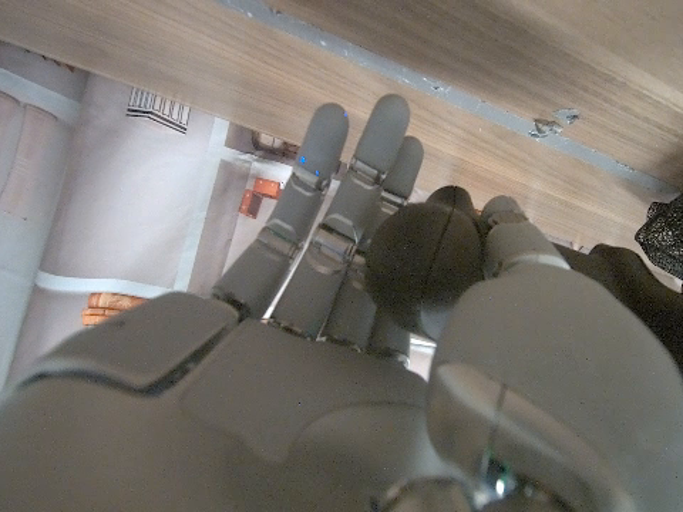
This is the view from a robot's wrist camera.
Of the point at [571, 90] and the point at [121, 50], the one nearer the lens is the point at [571, 90].
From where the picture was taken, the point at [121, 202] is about 45 cm away.
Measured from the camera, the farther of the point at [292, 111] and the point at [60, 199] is the point at [60, 199].
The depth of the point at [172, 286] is 48 cm.
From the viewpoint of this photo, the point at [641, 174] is 23 cm away.
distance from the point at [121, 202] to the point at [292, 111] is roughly 27 cm
